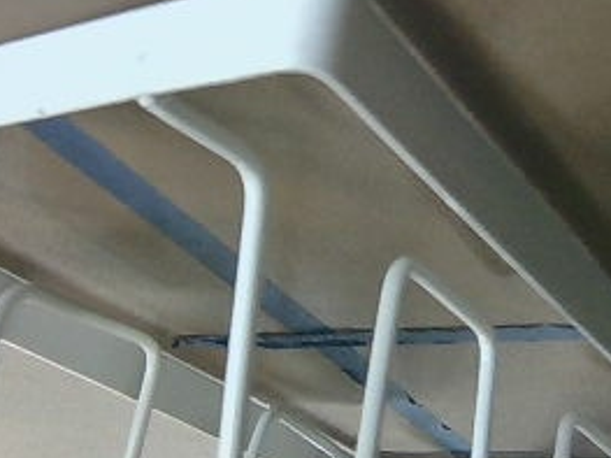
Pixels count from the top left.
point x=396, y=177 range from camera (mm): 177
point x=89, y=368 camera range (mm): 264
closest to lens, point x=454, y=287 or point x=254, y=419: point x=454, y=287
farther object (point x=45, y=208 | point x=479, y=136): point x=45, y=208
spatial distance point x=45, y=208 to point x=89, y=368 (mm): 65
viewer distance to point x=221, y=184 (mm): 190
